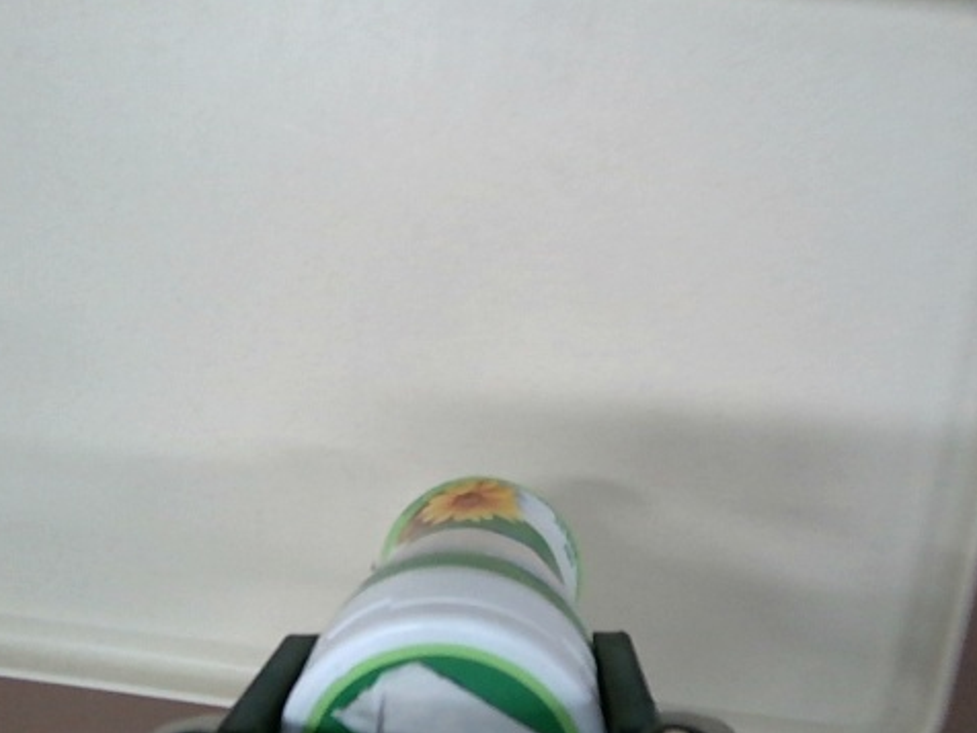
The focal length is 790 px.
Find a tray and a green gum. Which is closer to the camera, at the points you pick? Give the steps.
Tray: pixel (458, 204), depth: about 26.0 cm
Green gum: pixel (454, 705), depth: about 12.3 cm
Comparison: 12.3 < 26.0
Closer to the camera: green gum
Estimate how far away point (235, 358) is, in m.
0.27
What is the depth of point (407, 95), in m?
0.25
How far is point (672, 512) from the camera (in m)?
0.27
